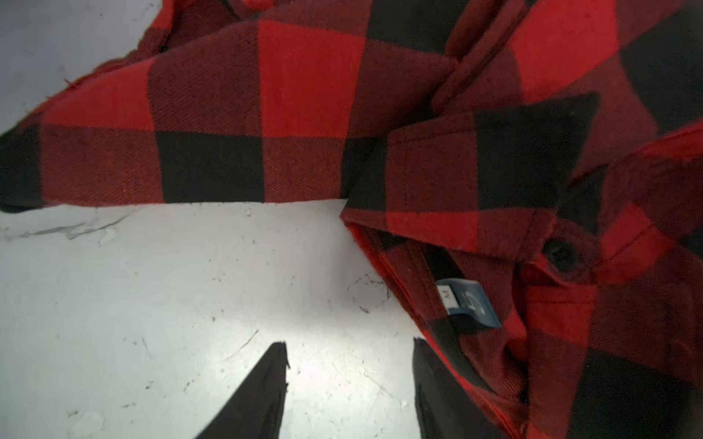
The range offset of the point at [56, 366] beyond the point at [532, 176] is 4 centimeters.
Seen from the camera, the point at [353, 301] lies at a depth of 15 centimeters.
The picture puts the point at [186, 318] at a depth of 14 centimeters.
